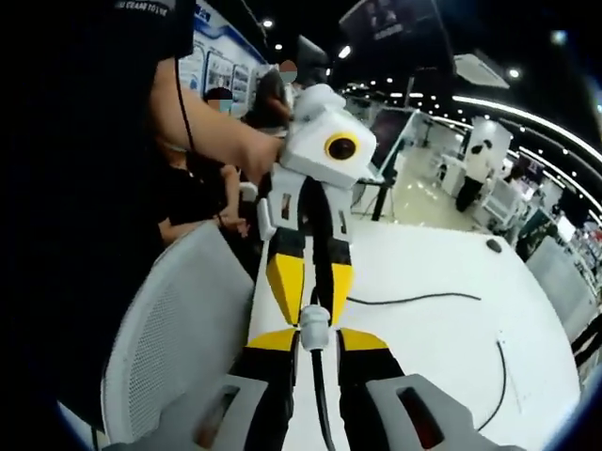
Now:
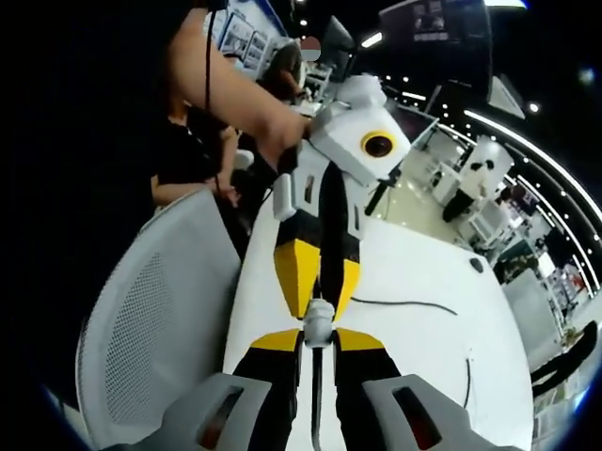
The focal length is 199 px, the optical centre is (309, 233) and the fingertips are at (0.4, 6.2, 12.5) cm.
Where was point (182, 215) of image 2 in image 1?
[188, 249]
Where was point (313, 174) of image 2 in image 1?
[288, 192]
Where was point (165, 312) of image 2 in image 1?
[185, 332]
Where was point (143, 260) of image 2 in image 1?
[159, 289]
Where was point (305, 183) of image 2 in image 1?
[281, 202]
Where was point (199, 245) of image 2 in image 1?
[211, 273]
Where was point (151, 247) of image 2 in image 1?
[164, 279]
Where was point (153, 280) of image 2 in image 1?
[171, 305]
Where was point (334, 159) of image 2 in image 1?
[307, 172]
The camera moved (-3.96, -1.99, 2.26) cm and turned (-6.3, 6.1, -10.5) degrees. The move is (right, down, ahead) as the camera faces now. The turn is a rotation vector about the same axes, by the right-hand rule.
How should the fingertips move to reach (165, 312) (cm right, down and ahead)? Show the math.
In image 1: (185, 332)
Lens distortion: large, but it mostly cancels out here
Without the rotation = (185, 332) rotated by (6.3, -6.1, 10.5) degrees = (145, 286)
Shift in y = 286 - 312 = -26 px
Pixels from centre = 286 - 233 = 53 px
Depth = (focal length · move down - pixels from centre · move ahead) / shift = (199 · (-1.99) - 53 · 2.26) / (-26) = (-396.01 - 119.78) / (-26) = -515.79 / (-26) = 19.8 cm
Right of the camera ≈ -19.2 cm
Down from the camera ≈ 10.5 cm
From the fingertips = (right, down, depth) - fingertips = (-19.2, 10.5, 19.8) - (0.4, 6.2, 12.5) = (-19.6, 4.3, 7.3) cm
Between the fingers? no
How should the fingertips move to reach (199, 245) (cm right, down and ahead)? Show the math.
In image 1: (211, 273)
Lens distortion: large, but it mostly cancels out here
Without the rotation = (211, 273) rotated by (6.3, -6.1, 10.5) degrees = (180, 231)
Shift in x = 180 - 199 = -19 px
Pixels from centre = 180 - 309 = -129 px
Depth = (focal length · move right - pixels from centre · move ahead) / shift = (199 · (-3.96) - (-129) · 2.26) / (-19) = (-788.04 - (-291.54)) / (-19) = -496.5 / (-19) = 26.1 cm
Right of the camera ≈ -16.1 cm
Down from the camera ≈ 1.8 cm
From the fingertips = (right, down, depth) - fingertips = (-16.1, 1.8, 26.1) - (0.4, 6.2, 12.5) = (-16.5, -4.4, 13.6) cm
Between the fingers? no
